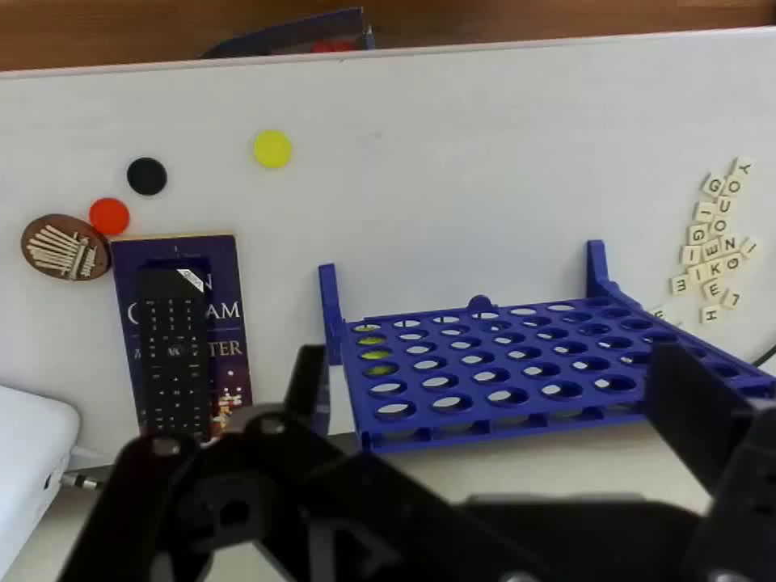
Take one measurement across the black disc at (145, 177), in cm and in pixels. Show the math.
True size ≈ 3.4 cm
Edges: (126, 177), (167, 177)
Apparent size = 167 − 126 = 41 px
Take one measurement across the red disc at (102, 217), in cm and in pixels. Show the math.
True size ≈ 3.4 cm
Edges: (88, 217), (129, 217)
Apparent size = 129 − 88 = 41 px
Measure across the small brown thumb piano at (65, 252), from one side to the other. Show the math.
True size ≈ 5.5 cm
Edges: (60, 279), (73, 217)
Apparent size = √((73 − 60)² + (279 − 217)²) = 63 px
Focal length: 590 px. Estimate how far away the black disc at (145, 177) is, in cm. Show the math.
Depth = focal length × true size / apparent size = 590 × 3.4 / 41 = 48.9 cm
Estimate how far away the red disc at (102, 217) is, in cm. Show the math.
Depth = focal length × true size / apparent size = 590 × 3.4 / 41 = 48.9 cm
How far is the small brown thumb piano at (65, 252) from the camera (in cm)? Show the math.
Depth = focal length × true size / apparent size = 590 × 5.5 / 63 = 51.5 cm
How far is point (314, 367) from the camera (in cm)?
14.2
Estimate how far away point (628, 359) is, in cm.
42.4
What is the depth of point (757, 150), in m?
0.590
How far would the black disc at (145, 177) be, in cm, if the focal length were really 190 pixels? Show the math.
Depth = focal length × true size / apparent size = 190 × 3.4 / 41 = 15.8 cm
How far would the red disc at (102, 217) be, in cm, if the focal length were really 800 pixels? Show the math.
Depth = focal length × true size / apparent size = 800 × 3.4 / 41 = 66.3 cm
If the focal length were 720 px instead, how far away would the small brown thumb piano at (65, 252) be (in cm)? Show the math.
Depth = focal length × true size / apparent size = 720 × 5.5 / 63 = 62.9 cm
